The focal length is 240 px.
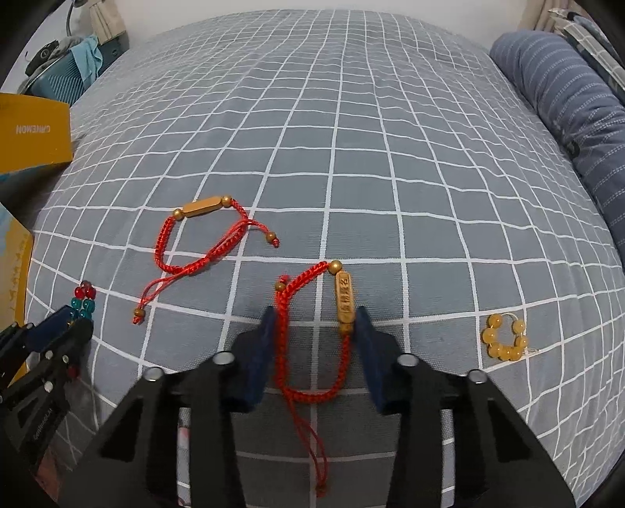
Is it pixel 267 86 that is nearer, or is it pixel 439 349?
pixel 439 349

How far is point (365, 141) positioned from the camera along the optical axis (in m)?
0.202

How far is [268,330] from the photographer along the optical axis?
3.73 inches

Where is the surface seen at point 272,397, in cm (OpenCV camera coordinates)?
(-2.2, 6.9, 10.0)

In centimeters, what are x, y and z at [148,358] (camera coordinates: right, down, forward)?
(-9.6, 5.9, 10.2)

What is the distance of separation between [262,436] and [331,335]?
64 mm

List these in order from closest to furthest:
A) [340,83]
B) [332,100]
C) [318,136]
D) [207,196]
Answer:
1. [207,196]
2. [318,136]
3. [332,100]
4. [340,83]

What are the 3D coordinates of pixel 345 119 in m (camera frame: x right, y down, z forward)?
(0.028, -0.141, 0.223)

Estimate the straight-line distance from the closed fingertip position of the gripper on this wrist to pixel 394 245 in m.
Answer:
0.064

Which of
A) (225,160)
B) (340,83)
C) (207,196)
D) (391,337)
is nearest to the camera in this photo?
(391,337)

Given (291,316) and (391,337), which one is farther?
(291,316)

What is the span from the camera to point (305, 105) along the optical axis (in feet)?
0.776

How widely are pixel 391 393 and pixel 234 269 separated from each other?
4.18 inches

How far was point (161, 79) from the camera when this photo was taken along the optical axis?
328 millimetres

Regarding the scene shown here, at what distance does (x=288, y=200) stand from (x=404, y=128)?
0.534 ft

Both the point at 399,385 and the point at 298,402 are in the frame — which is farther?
the point at 298,402

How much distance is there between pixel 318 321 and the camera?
0.121 m

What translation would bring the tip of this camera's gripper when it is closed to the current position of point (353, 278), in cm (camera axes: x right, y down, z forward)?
(1.8, -2.3, 0.4)

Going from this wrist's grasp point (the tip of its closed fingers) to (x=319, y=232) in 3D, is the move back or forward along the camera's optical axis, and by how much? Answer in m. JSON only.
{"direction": "forward", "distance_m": 0.019}

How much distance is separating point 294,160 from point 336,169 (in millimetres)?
35

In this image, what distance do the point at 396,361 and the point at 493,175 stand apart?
0.757 feet

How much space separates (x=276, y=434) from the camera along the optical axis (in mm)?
91

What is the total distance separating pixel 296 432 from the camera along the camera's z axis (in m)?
0.092

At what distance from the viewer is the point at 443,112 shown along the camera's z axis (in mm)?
259

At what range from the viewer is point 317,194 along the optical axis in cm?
16.4

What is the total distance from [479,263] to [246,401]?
158 millimetres

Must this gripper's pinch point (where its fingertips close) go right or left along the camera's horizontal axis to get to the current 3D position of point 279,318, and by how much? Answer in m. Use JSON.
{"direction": "left", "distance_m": 0.021}
